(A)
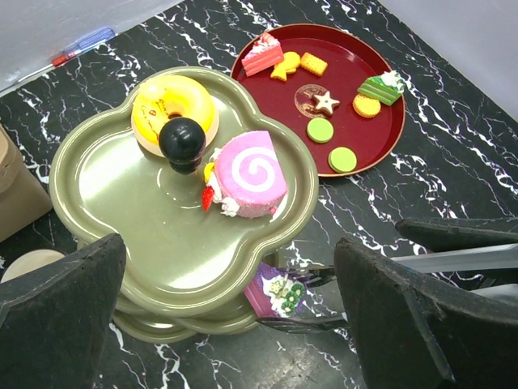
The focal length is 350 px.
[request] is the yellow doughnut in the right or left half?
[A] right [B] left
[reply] [B] left
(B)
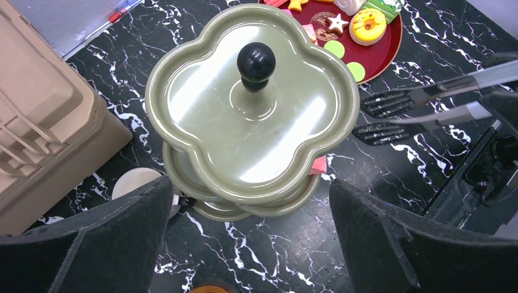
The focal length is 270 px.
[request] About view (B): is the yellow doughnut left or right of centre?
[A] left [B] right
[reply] [B] right
